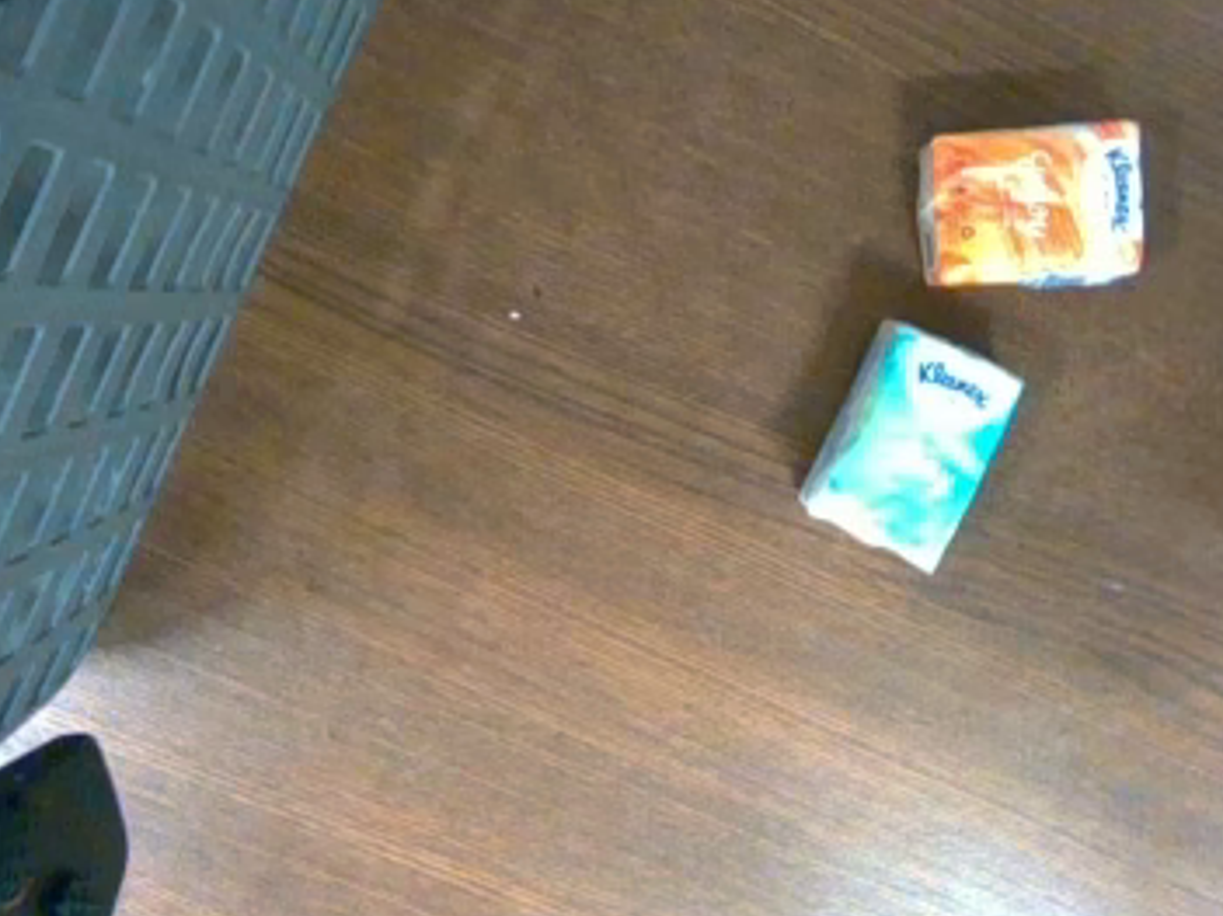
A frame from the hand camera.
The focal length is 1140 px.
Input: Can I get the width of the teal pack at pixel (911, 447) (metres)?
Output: 0.053 metres, roughly.
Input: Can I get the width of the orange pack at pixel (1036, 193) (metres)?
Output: 0.076 metres, roughly.
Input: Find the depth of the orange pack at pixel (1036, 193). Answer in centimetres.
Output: 39.5 centimetres or so.
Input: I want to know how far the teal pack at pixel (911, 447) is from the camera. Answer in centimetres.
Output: That's 39.3 centimetres.
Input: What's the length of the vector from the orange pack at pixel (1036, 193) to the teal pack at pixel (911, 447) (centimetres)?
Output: 9.9 centimetres or so.
